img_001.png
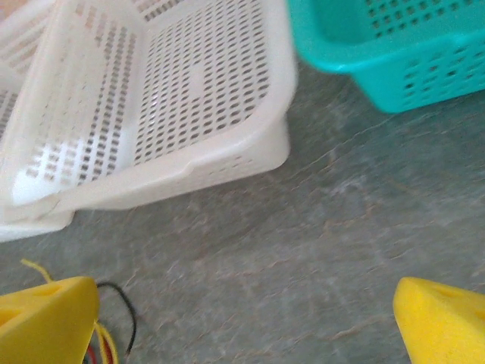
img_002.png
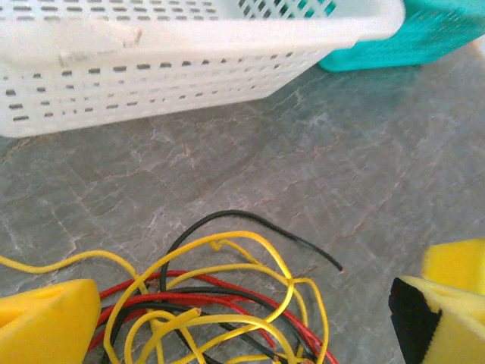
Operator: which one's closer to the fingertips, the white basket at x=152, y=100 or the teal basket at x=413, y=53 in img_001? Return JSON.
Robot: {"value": "teal basket"}
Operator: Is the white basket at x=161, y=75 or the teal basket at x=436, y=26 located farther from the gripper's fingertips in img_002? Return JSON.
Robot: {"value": "teal basket"}
